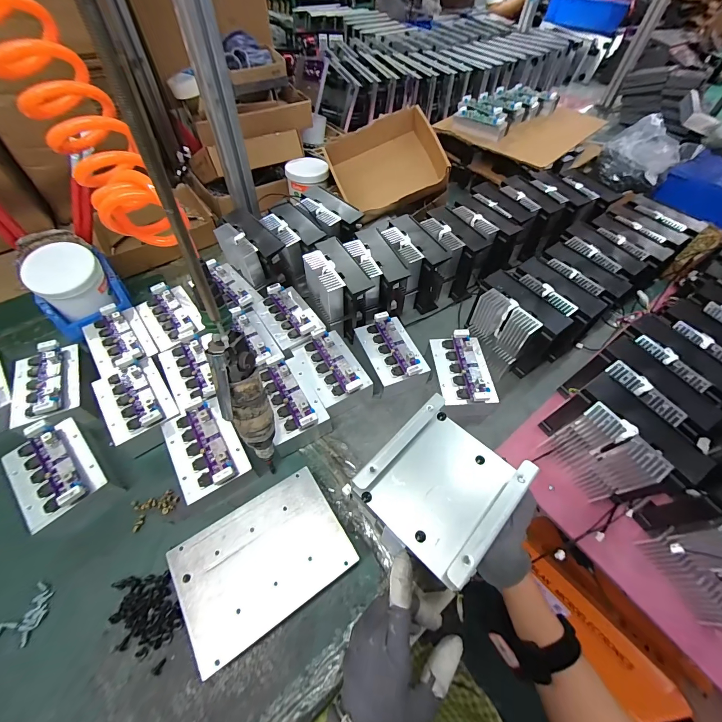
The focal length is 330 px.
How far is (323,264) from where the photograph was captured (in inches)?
20.30

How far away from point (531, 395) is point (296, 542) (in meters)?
0.413

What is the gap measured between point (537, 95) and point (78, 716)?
134.7 centimetres

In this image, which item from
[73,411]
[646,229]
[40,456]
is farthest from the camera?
[646,229]

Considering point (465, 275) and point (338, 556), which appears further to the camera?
point (465, 275)

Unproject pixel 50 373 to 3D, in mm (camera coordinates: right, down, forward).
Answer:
(-435, 18, 460)

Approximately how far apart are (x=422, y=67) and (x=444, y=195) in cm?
63.4

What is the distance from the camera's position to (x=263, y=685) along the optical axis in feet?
1.079

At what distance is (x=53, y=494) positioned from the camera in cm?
37.6

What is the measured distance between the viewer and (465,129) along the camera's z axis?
0.804m

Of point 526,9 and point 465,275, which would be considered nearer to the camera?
point 465,275

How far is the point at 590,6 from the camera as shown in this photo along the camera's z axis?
1.354 m

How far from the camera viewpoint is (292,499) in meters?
0.383

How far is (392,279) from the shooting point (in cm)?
50.7

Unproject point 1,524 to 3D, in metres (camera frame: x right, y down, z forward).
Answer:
(-0.406, 0.185, 0.371)

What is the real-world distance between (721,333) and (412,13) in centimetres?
199.9

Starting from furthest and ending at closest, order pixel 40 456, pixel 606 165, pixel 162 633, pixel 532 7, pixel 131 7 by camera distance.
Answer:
pixel 532 7 → pixel 606 165 → pixel 131 7 → pixel 40 456 → pixel 162 633

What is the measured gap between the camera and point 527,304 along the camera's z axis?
1.573ft

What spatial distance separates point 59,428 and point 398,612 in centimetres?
45.5

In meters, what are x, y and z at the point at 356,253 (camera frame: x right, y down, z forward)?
(-0.007, -0.176, 0.538)

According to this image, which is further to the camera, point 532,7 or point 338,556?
point 532,7

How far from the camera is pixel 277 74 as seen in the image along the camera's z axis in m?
0.769

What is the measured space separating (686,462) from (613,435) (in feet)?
0.213
